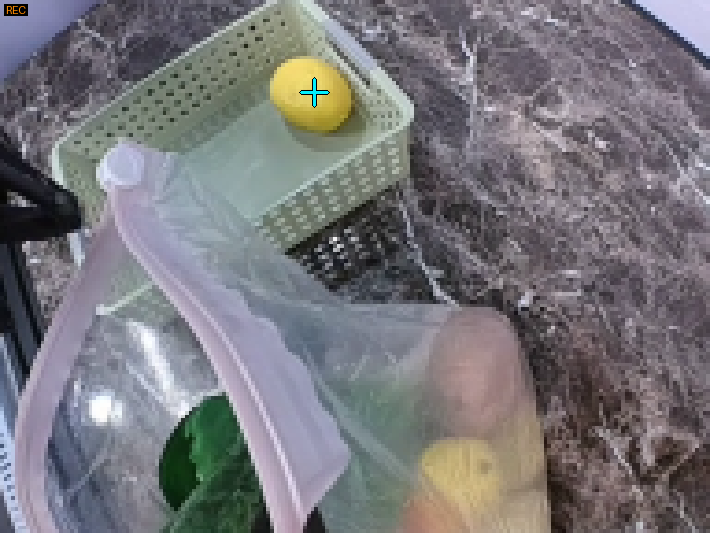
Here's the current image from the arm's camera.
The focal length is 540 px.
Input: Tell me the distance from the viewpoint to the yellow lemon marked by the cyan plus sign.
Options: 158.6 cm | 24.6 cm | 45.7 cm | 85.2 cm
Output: 45.7 cm
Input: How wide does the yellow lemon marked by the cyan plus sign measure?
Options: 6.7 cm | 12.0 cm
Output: 6.7 cm
